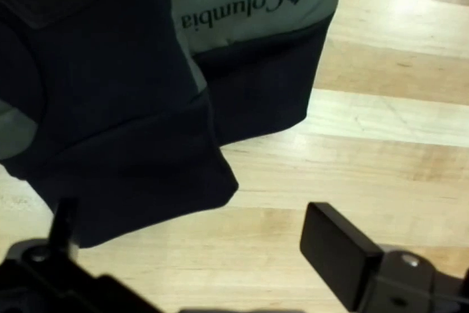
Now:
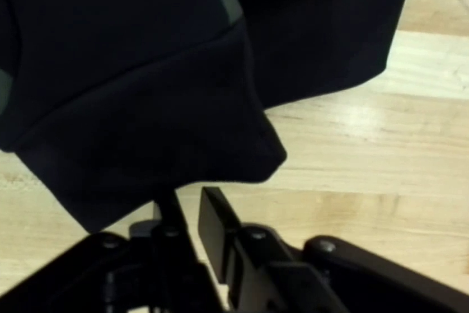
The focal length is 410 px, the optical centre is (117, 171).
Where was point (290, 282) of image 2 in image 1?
on the gripper
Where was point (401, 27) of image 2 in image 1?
[315, 86]
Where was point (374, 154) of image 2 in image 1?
[302, 179]
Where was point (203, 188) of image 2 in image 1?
moved
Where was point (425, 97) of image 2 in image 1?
[336, 136]
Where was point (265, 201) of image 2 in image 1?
[222, 216]
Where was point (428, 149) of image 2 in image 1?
[341, 175]
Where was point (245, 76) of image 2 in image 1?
[208, 125]
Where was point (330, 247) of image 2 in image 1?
on the gripper
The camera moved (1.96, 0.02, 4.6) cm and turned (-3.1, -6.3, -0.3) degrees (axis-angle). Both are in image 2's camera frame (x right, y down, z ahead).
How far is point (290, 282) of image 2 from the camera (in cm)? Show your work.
Match in image 1: it moves with the camera, so can't triangulate
Depth ≈ 9.6 cm
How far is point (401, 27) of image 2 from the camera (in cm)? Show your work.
Match in image 1: (315, 86)
Lens distortion: small
Corrected for the turn = (315, 86) rotated by (3.1, 6.3, 0.3) degrees = (378, 58)
Parallax in y = 58 - 27 = 31 px
Pixels from centre = 58 - 171 = -113 px
Depth = (focal length * move down - pixels from centre * move ahead) / parallax = (410 * 0.02 - (-113) * 4.6) / 31 = (8.2 - (-519.8)) / 31 = 528 / 31 = 17.0 cm
